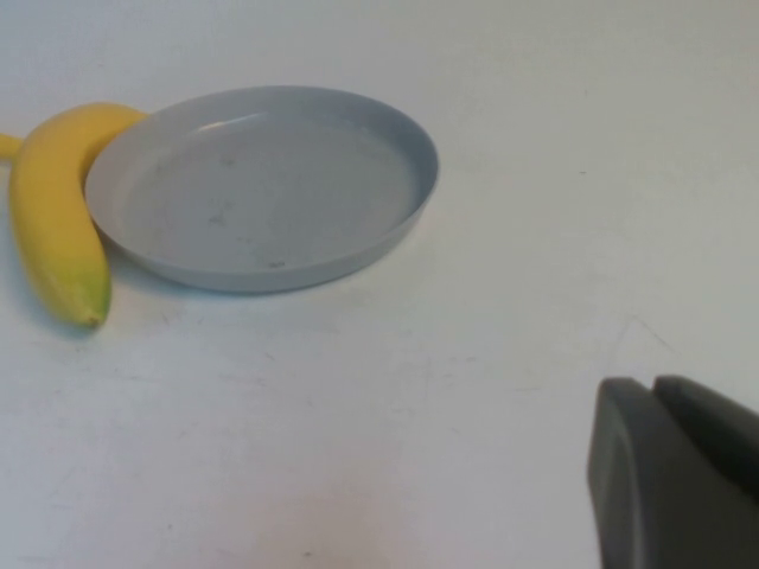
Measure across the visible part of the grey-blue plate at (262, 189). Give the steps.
True span ≈ 16.4 cm
Edges: (85, 189), (432, 189)
Span in the image = 432 − 85 = 347 px
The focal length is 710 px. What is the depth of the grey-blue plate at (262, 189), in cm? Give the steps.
Distance = focal length × true span / span in the image = 710 × 16.4 / 347 = 33.6 cm
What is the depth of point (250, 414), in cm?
26.4
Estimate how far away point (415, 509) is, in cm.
23.5
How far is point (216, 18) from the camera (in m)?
0.542
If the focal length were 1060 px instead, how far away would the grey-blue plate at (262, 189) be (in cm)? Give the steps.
Distance = focal length × true span / span in the image = 1060 × 16.4 / 347 = 50.1 cm
